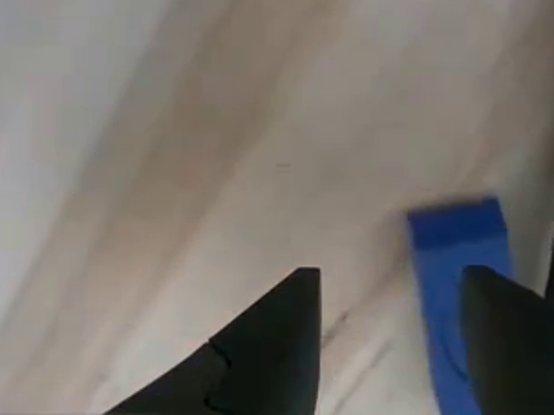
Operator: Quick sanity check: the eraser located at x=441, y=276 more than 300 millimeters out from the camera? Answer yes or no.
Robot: No
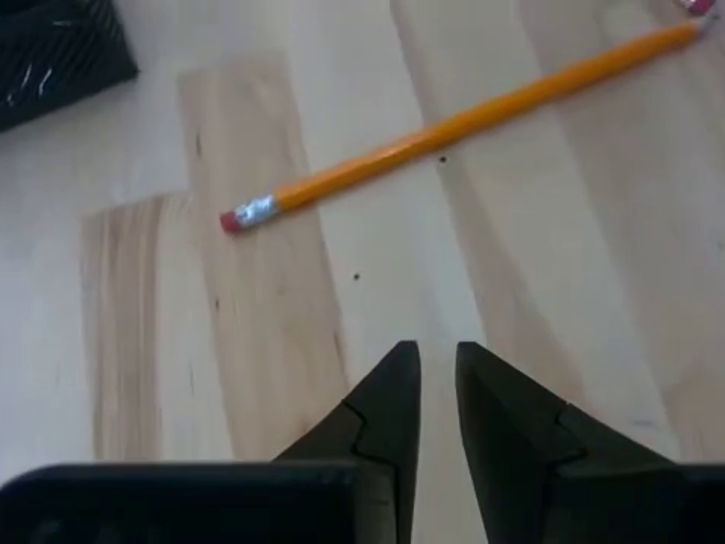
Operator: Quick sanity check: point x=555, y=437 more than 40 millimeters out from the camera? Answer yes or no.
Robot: Yes
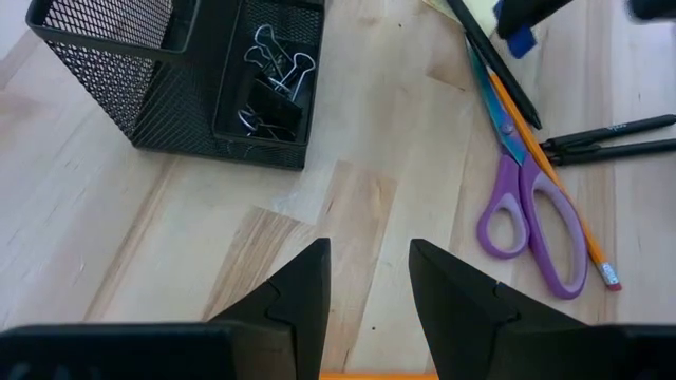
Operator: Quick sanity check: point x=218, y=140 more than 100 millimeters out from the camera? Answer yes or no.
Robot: Yes
